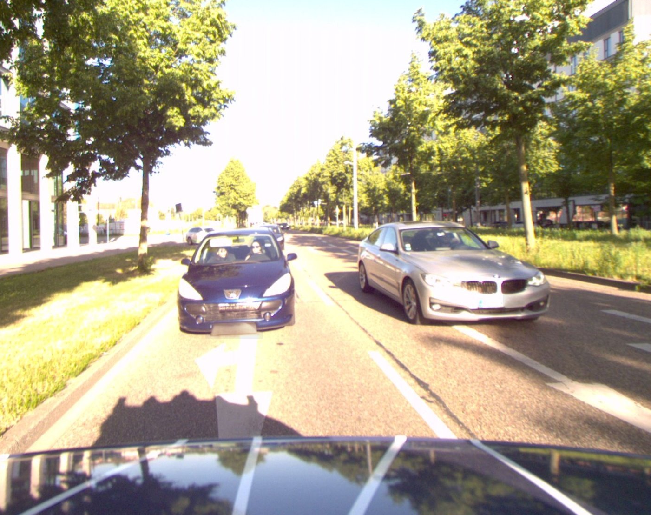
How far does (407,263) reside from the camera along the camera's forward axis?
7.20 m

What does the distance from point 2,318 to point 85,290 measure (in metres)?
3.35

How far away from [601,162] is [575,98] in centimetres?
387

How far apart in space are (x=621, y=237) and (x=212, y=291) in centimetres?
2471

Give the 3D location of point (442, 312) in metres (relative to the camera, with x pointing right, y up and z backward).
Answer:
(1.55, -0.75, -6.35)

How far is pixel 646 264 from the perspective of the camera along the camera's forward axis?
1239cm

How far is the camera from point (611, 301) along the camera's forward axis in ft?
30.0

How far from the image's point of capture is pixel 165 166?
16.0 meters

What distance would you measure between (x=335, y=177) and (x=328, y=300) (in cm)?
3363

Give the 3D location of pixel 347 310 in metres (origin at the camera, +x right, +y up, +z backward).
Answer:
(0.31, -0.97, -8.13)

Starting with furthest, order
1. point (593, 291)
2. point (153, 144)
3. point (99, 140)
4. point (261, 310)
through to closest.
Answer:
1. point (153, 144)
2. point (99, 140)
3. point (593, 291)
4. point (261, 310)

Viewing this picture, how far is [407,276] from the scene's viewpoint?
6769 mm

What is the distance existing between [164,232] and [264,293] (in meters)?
54.1

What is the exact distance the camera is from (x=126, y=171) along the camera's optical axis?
568 inches

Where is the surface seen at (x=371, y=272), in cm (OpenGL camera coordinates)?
(80, -28, -856)

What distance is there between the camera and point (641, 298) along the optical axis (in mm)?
9349

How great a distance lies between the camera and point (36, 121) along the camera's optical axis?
1034 centimetres

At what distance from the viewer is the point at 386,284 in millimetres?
7571

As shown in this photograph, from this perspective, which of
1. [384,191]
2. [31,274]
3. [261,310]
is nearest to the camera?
[261,310]

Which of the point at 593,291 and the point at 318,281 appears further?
the point at 318,281

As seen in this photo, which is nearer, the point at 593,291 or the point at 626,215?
the point at 593,291

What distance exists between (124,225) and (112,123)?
4474 cm

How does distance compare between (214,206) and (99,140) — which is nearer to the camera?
(99,140)
